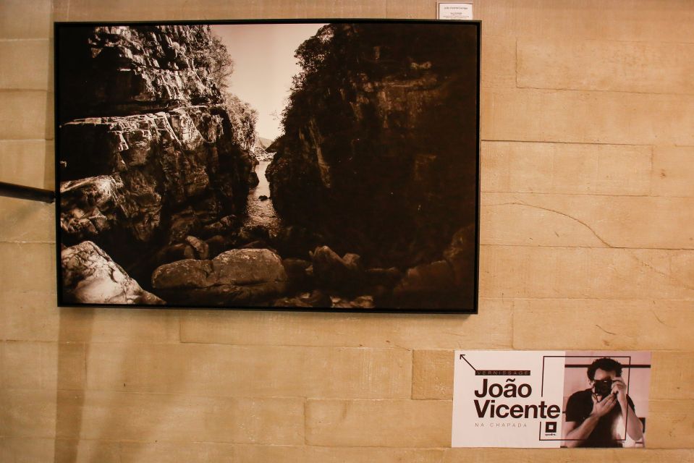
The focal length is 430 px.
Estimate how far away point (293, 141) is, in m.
0.93
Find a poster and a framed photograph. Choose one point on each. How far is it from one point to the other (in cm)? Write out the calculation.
Poster: pixel (550, 398), depth ~ 96.3 cm
Framed photograph: pixel (268, 164), depth ~ 93.0 cm
Difference across the image ~ 80.4 cm
Depth difference = 96.3 - 93.0 = 3.3 cm
Total distance = sqrt(difference across the image**2 + depth difference**2) = sqrt(80.4**2 + 3.3**2) = 80.5 cm
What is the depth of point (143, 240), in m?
0.94
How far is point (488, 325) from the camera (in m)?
0.96
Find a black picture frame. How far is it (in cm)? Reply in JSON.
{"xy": [326, 307], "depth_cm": 93.3}
